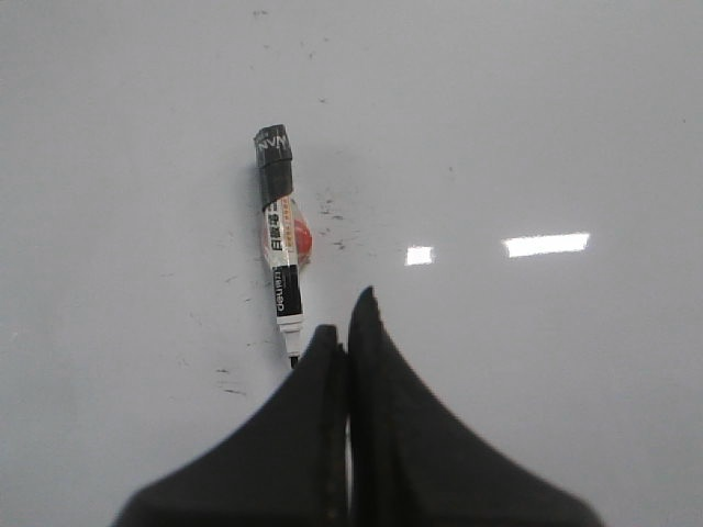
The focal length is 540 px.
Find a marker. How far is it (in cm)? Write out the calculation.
Position in the image: (282, 258)
Endpoints: (264, 247), (296, 244)
Apparent size = √((296 − 264)² + (247 − 244)²) = 32 px
Physical size ≈ 1.9 cm
Depth = focal length × physical size ÷ apparent size = 540 × 1.9 ÷ 32 = 32.1 cm
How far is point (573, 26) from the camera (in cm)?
33.8
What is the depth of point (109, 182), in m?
0.342
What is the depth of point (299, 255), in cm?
31.7
